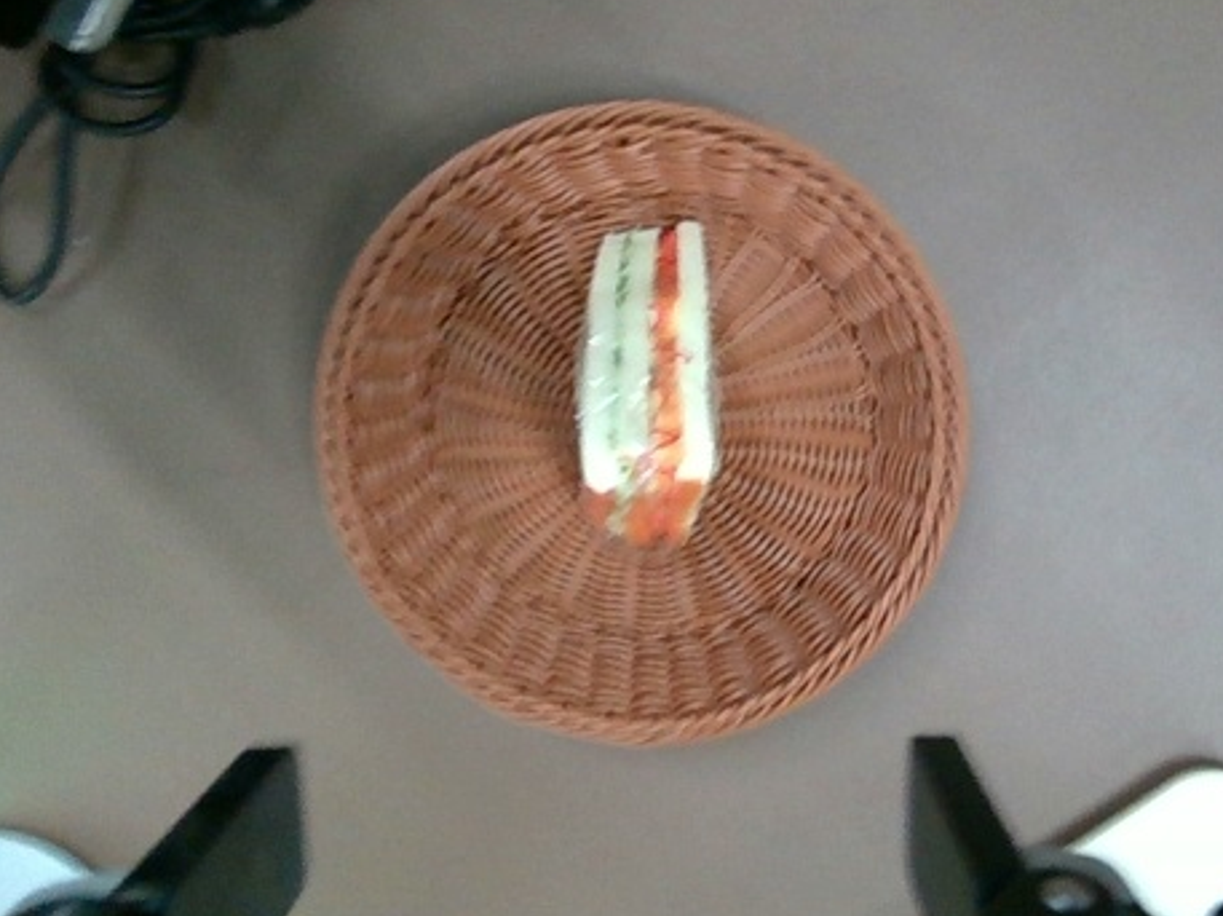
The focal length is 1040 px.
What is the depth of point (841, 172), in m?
0.450
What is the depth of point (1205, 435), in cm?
51.5
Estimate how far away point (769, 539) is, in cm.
51.6
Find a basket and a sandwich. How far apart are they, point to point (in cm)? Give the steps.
Basket: at (450, 550), depth ≈ 51.4 cm
Sandwich: at (646, 381), depth ≈ 41.4 cm
Offset across the image ≈ 13.5 cm
Depth offset = 51.4 − 41.4 = 10.0 cm
Total distance = √(offset across the image² + depth offset²) = √(13.5² + 10.0²) = 16.8 cm
